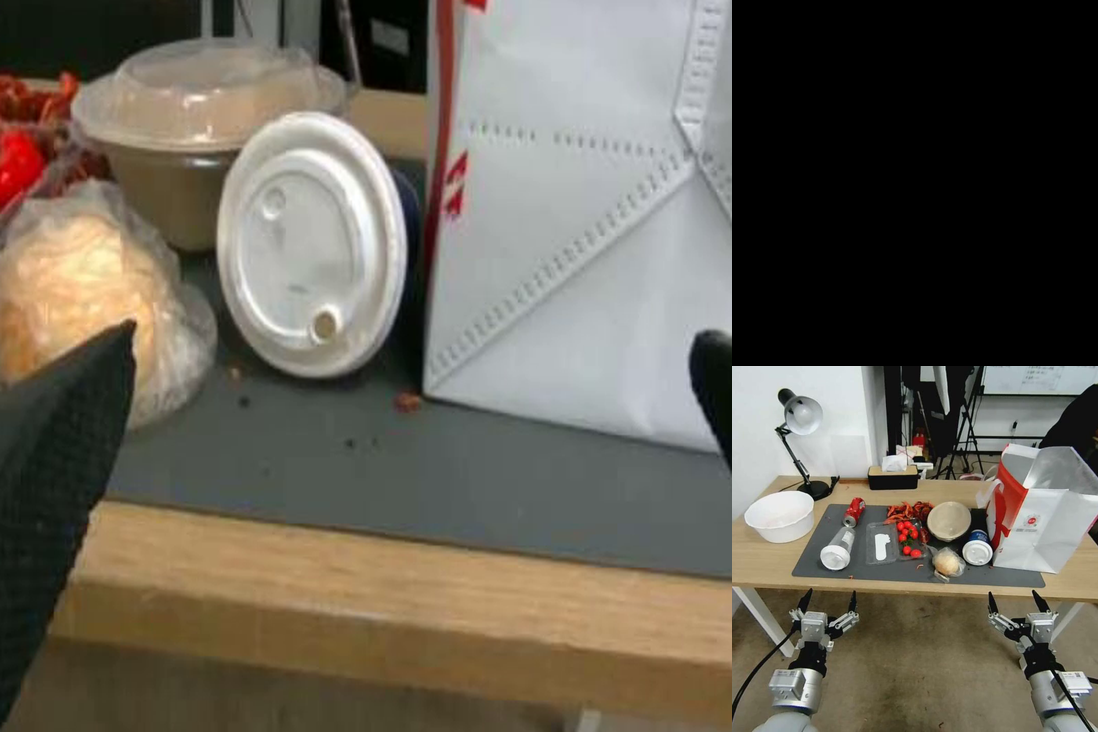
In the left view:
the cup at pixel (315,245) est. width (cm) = 9.2
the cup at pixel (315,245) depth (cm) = 29.7
